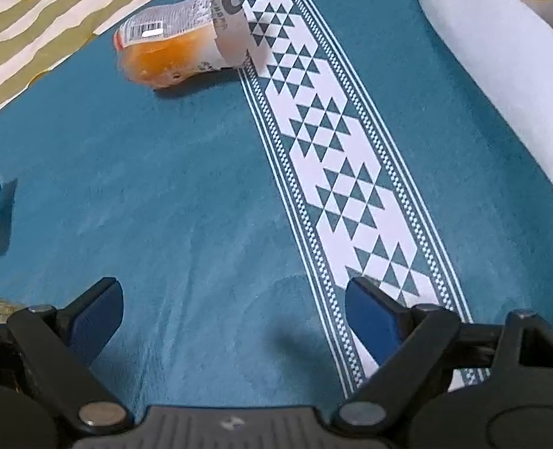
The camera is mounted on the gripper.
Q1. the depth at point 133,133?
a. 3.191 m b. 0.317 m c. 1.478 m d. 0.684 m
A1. b. 0.317 m

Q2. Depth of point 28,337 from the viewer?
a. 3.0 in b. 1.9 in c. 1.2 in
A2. a. 3.0 in

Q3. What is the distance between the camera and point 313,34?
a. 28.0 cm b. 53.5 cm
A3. a. 28.0 cm

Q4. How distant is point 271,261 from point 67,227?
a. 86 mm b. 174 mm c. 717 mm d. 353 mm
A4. b. 174 mm

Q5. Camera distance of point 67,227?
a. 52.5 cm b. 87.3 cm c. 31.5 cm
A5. c. 31.5 cm

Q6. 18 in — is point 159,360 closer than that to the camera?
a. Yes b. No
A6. a. Yes

